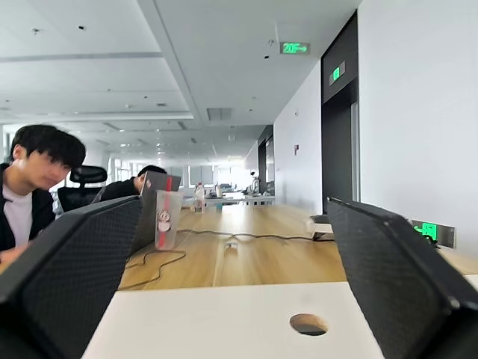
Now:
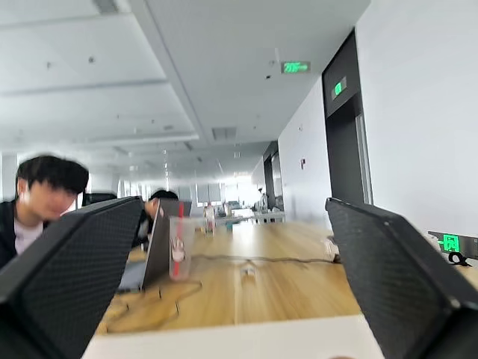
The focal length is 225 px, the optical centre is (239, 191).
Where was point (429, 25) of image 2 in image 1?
[429, 13]
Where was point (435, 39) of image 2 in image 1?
[434, 28]
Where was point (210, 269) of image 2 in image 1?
[195, 243]
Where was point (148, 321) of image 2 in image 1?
[130, 284]
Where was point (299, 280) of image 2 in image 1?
[279, 254]
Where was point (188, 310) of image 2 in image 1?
[170, 275]
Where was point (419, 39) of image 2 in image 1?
[418, 27]
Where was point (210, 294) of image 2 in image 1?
[193, 263]
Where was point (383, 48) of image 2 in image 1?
[383, 34]
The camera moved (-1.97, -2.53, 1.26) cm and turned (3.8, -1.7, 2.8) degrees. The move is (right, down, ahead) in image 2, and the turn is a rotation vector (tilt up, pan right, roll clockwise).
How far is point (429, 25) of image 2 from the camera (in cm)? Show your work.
Match in image 1: (429, 13)
Lens distortion: small
With the camera's turn undone = (429, 13) rotated by (-3.8, 1.7, -2.8) degrees = (422, 23)
Disparity in x = 422 - 429 = -7 px, too small to triangulate
Depth ≈ 117.3 cm
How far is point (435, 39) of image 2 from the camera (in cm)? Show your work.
Match in image 1: (434, 28)
Lens distortion: small
With the camera's turn undone = (434, 28) rotated by (-3.8, 1.7, -2.8) degrees = (429, 37)
Disparity in x = 429 - 435 = -6 px, too small to triangulate
Depth ≈ 114.7 cm
